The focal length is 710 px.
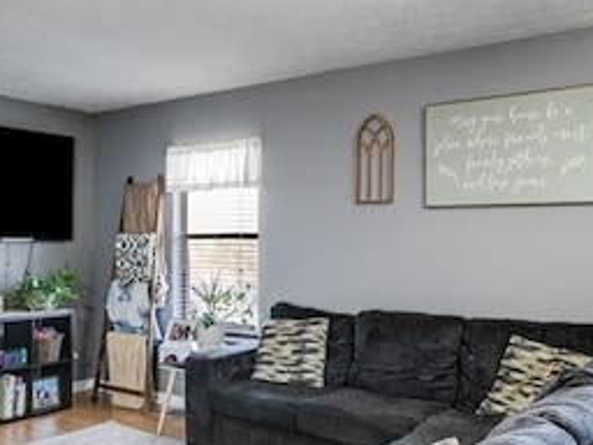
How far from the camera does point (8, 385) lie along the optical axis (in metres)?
4.84

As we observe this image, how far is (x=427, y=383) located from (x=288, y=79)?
2.24 metres

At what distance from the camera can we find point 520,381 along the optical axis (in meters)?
3.63

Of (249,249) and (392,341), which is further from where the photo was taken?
(249,249)

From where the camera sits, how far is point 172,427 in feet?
16.1

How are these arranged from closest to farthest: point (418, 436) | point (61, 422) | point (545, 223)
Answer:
point (418, 436)
point (545, 223)
point (61, 422)

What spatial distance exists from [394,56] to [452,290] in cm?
145

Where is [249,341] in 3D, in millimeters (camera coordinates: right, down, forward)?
(-353, 837, 4940)

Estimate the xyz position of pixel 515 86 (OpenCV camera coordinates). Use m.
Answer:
(1.17, -0.75, 4.22)

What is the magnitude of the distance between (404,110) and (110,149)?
2.63m

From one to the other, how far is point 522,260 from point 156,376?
9.29ft

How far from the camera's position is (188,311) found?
547 centimetres

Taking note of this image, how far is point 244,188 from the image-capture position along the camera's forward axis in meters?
5.23

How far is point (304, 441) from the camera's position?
12.2ft

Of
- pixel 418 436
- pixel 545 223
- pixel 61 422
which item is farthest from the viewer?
pixel 61 422

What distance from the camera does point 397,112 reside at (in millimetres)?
4588

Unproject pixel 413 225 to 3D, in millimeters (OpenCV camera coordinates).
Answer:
(679, 27, 4507)

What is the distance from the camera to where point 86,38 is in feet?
12.4

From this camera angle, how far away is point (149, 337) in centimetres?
534

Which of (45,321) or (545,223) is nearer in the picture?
(545,223)

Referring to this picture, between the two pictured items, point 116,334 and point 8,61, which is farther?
point 116,334

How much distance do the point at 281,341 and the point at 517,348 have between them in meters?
1.30

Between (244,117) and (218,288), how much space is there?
1.28m
